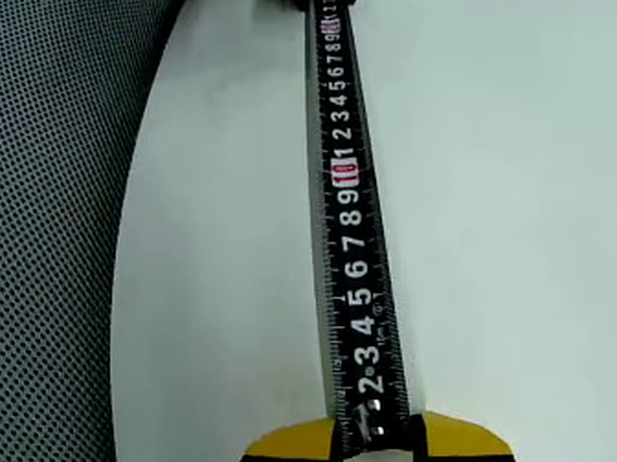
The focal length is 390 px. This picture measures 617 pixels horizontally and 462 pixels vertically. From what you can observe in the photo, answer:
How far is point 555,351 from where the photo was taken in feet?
0.392

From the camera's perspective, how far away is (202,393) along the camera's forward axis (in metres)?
0.141

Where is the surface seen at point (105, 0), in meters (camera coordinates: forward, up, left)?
(0.218, 0.162, 0.156)

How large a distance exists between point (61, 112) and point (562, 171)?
264mm

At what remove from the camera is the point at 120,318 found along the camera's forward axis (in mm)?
159

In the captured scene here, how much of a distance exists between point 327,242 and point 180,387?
0.085 metres

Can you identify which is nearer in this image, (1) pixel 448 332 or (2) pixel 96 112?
(1) pixel 448 332

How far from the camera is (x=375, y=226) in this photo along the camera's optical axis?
0.432 ft

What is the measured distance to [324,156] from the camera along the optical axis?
14.8 centimetres

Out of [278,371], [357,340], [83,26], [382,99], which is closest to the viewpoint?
[357,340]

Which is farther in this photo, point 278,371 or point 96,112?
point 96,112

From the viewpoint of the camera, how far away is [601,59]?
16.3 centimetres

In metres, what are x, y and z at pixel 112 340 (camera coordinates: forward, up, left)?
(0.156, -0.048, 0.090)

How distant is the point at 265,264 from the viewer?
15.5cm

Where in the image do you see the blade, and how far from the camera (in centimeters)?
[347, 202], 13.7 centimeters

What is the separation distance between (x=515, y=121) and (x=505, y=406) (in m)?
0.126

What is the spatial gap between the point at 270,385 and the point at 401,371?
0.052 meters

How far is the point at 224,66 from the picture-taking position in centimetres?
20.5
